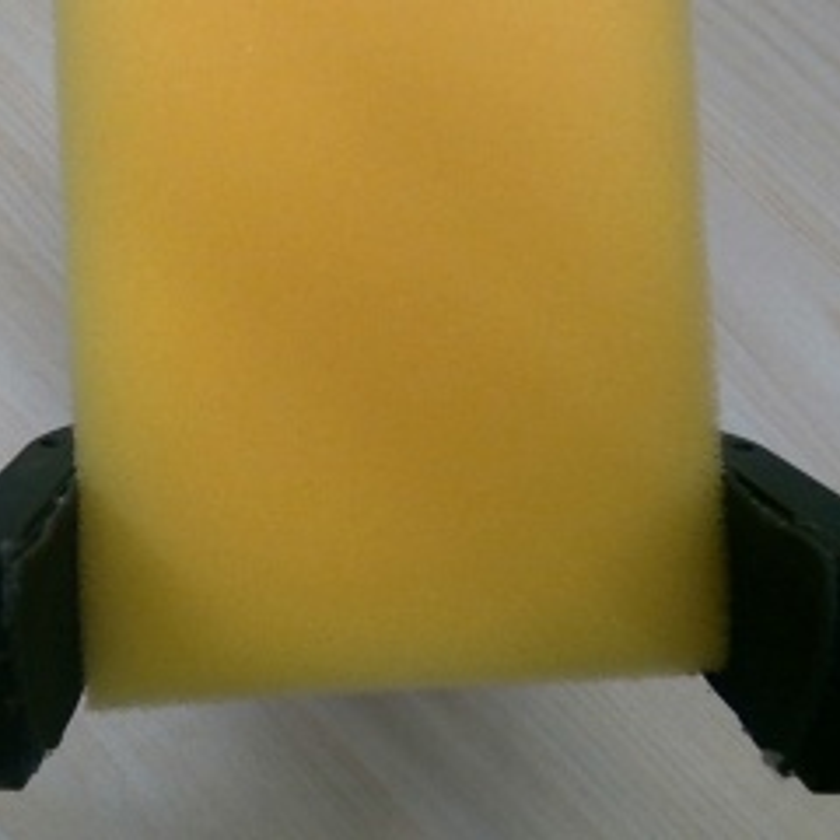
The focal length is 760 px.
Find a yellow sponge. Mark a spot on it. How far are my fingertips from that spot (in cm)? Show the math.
Where the fingertips would meet: pixel (380, 463), depth ~ 11.2 cm
Yellow sponge: pixel (397, 456), depth ~ 7.9 cm
Ahead = object depth - fingertip depth = 7.9 - 11.2 = -3.3 cm
Right of the fingertips ~ -0.1 cm
Down from the fingertips ~ -0.3 cm
Distance = sqrt(ahead**2 + right**2 + down**2) = sqrt((-3.3)**2 + (-0.1)**2 + (-0.3)**2) = 3.3 cm
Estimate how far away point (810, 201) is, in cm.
18.3
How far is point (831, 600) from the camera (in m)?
0.07
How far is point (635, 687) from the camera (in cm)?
16.5
